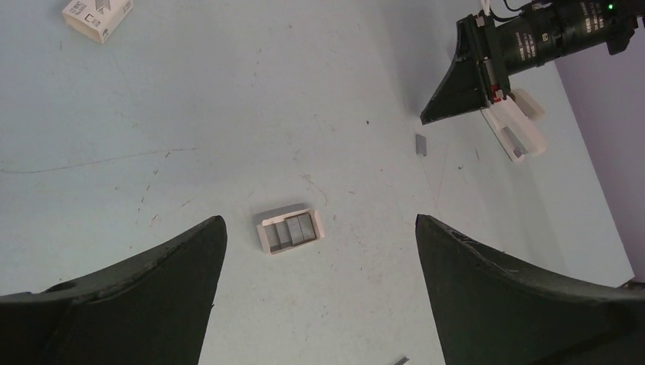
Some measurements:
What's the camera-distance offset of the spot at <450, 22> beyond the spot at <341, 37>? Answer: 11.3 cm
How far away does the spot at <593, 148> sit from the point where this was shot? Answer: 66.5 cm
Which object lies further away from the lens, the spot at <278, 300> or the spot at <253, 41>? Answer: the spot at <253, 41>
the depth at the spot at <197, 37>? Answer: 34.2 cm
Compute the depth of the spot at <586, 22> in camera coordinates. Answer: 31.7 cm
